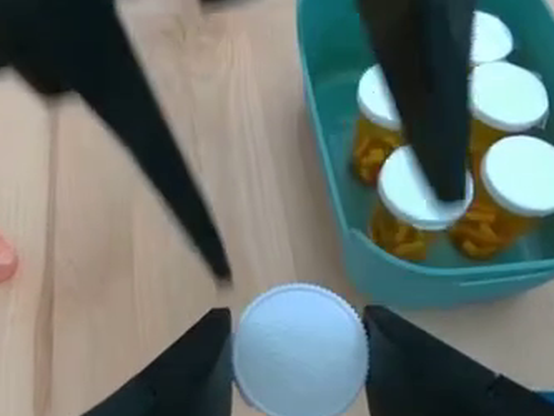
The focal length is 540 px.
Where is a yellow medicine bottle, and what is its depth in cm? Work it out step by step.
Position in the image: (526, 190)
Endpoints: (483, 164), (530, 229)
Apparent size = sqrt((530 - 483)^2 + (229 - 164)^2) = 80 px
Physical size ≈ 4.1 cm
Depth = focal length * physical size / apparent size = 540 * 4.1 / 80 = 27.7 cm
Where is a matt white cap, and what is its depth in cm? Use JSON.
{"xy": [508, 90], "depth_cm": 29.0}
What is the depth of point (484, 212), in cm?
27.8
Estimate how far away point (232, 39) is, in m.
0.403
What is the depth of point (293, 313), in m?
0.101
